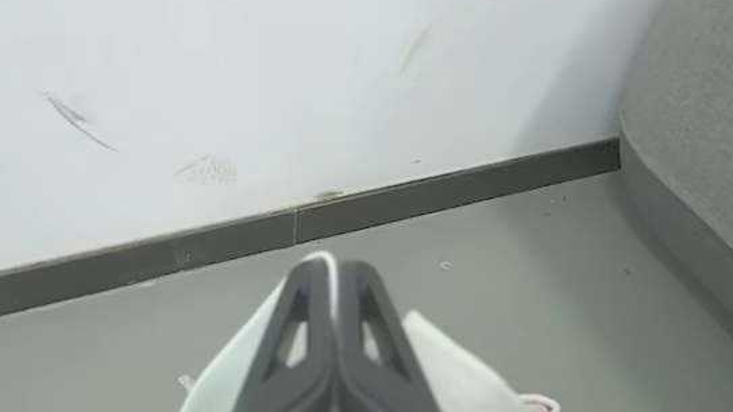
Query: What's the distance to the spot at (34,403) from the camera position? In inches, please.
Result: ~19.5 inches
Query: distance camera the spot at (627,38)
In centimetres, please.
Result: ~59.7 centimetres
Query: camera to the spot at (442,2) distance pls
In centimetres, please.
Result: ~49.8 centimetres
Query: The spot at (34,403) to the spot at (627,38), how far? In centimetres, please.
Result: ~57.6 centimetres
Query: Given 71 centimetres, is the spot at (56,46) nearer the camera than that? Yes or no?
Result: yes
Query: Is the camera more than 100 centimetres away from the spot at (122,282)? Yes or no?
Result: no
